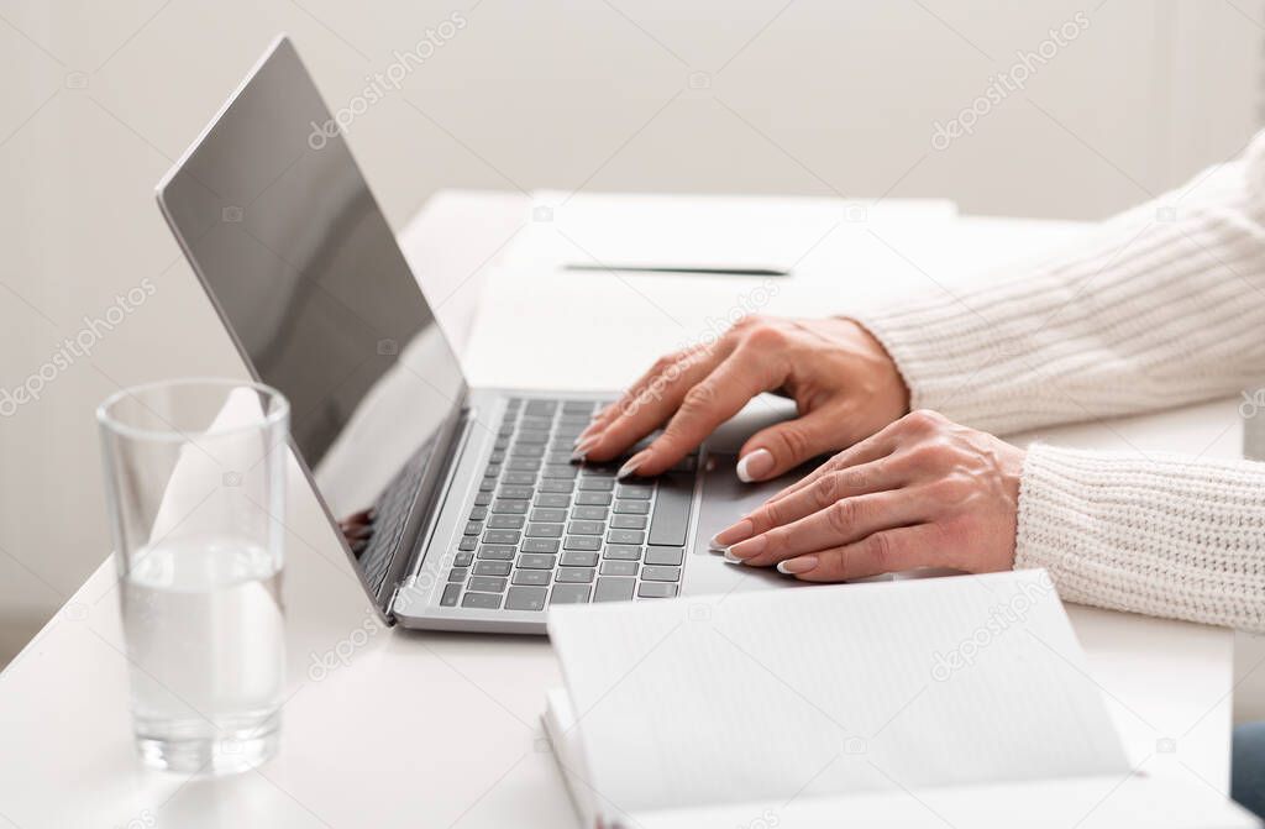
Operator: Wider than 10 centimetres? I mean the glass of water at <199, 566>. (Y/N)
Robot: N.
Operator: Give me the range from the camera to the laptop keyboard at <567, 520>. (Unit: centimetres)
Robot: About 99.3 centimetres.
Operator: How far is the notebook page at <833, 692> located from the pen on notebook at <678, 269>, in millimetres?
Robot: About 552 millimetres.
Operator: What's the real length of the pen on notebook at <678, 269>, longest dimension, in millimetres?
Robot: About 137 millimetres.
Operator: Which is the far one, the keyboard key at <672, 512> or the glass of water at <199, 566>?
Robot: The keyboard key.
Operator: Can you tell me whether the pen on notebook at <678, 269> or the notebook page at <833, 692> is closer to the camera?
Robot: The notebook page.
